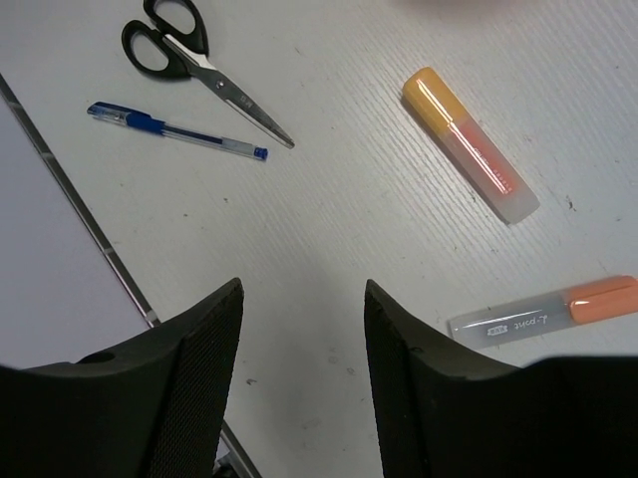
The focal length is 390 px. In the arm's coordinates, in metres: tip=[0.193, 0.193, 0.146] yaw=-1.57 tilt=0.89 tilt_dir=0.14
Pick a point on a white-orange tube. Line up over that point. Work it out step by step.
White-orange tube: at (543, 314)
Going straight down, the gripper lands at: (342, 266)
Gap right in the image ≈ 0.132 m
Gap up in the image ≈ -0.028 m
Image right, in the arm's axes = (cos(yaw), sin(yaw)) = (cos(-1.57), sin(-1.57)) = (0.001, -1.000)
Image up, in the arm's axes = (-sin(yaw), cos(yaw)) = (1.000, 0.001)
Move = gap right × image right + gap up × image up = 0.132 × (0.001, -1.000) + (-0.028) × (1.000, 0.001) = (-0.028, -0.132) m
Goal = tip + move = (0.193, 0.193) + (-0.028, -0.132) = (0.165, 0.061) m
Distance to move = √((-0.028)² + (-0.132)²) = 0.135 m
Lined up before moving (within 0.02 m)? 0.135 ≥ 0.02, so no
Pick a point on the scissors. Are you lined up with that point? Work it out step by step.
Scissors: at (189, 55)
Going straight down, the gripper lands at: (342, 266)
Gap right in the image ≈ -0.115 m
Gap up in the image ≈ 0.156 m
Image right, in the arm's axes = (cos(yaw), sin(yaw)) = (cos(-1.57), sin(-1.57)) = (0.001, -1.000)
Image up, in the arm's axes = (-sin(yaw), cos(yaw)) = (1.000, 0.001)
Move = gap right × image right + gap up × image up = -0.115 × (0.001, -1.000) + 0.156 × (1.000, 0.001) = (0.156, 0.115) m
Goal = tip + move = (0.193, 0.193) + (0.156, 0.115) = (0.349, 0.308) m
Distance to move = √(0.156² + 0.115²) = 0.194 m
Lined up (within 0.02 m)? 0.194 ≥ 0.02, so no
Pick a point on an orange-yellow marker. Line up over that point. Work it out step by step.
Orange-yellow marker: at (470, 144)
Going straight down, the gripper lands at: (342, 266)
Gap right in the image ≈ 0.083 m
Gap up in the image ≈ 0.080 m
Image right, in the arm's axes = (cos(yaw), sin(yaw)) = (cos(-1.57), sin(-1.57)) = (0.001, -1.000)
Image up, in the arm's axes = (-sin(yaw), cos(yaw)) = (1.000, 0.001)
Move = gap right × image right + gap up × image up = 0.083 × (0.001, -1.000) + 0.080 × (1.000, 0.001) = (0.080, -0.083) m
Goal = tip + move = (0.193, 0.193) + (0.080, -0.083) = (0.273, 0.110) m
Distance to move = √(0.080² + (-0.083)²) = 0.115 m
Lined up before moving (within 0.02 m)? 0.115 ≥ 0.02, so no
